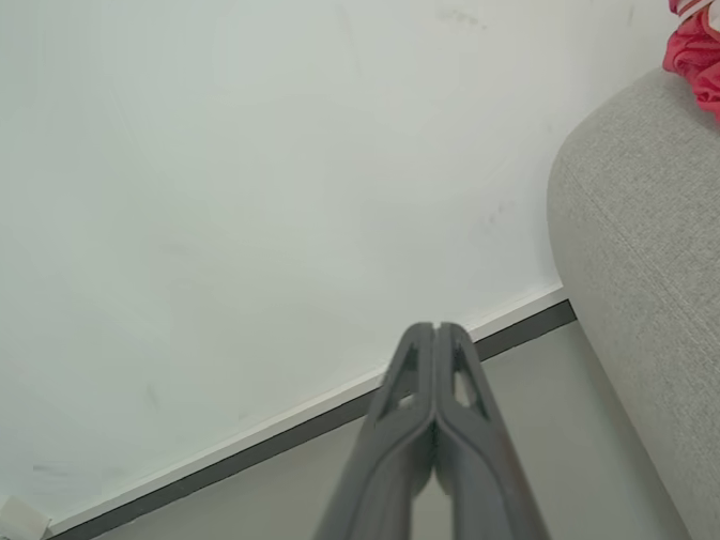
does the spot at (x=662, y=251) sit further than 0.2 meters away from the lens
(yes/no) Yes.
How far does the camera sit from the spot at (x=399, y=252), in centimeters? 68.8 centimeters.
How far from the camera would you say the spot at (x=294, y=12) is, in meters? 0.550 meters.
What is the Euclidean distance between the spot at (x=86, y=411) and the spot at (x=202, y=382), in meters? 0.192 meters.
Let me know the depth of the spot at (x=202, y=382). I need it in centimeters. 81.6 centimeters.
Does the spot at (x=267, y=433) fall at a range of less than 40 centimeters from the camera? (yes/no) No.
